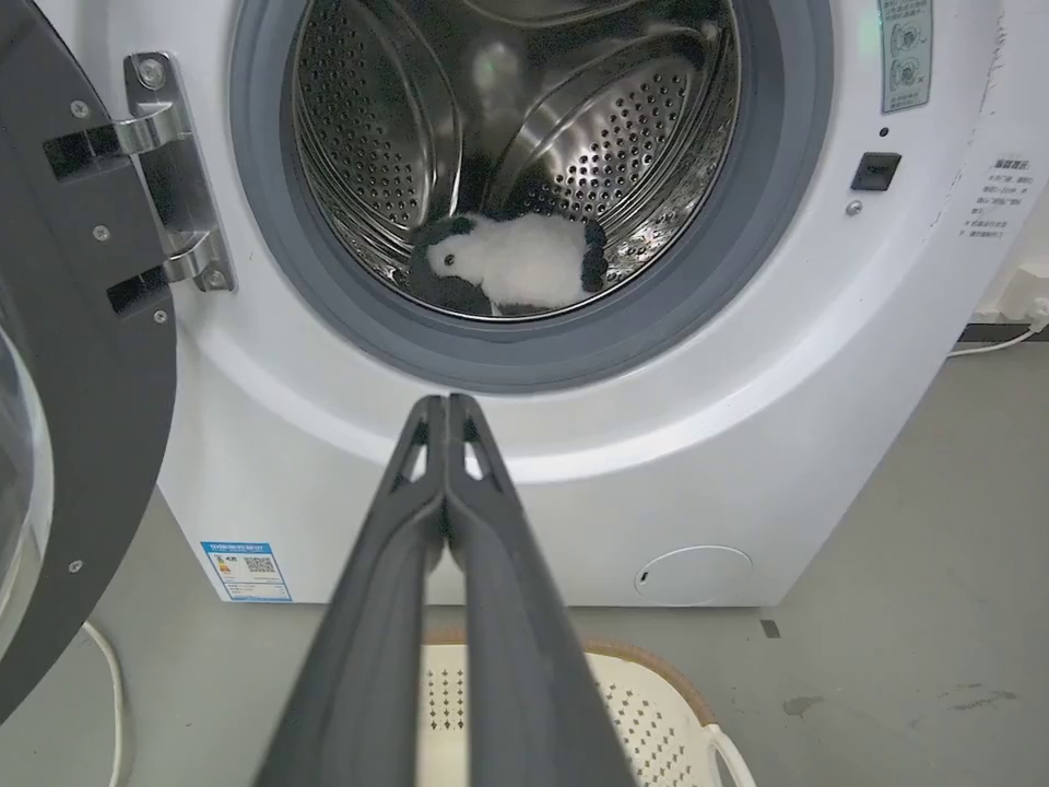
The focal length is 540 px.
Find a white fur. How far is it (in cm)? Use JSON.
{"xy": [519, 255], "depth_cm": 55.9}
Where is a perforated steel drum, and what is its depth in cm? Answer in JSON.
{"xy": [494, 107], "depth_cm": 61.8}
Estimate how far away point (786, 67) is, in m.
0.272
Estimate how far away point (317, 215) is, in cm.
37.2
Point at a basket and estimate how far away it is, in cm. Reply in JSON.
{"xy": [679, 750], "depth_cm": 39.2}
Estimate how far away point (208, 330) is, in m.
0.380
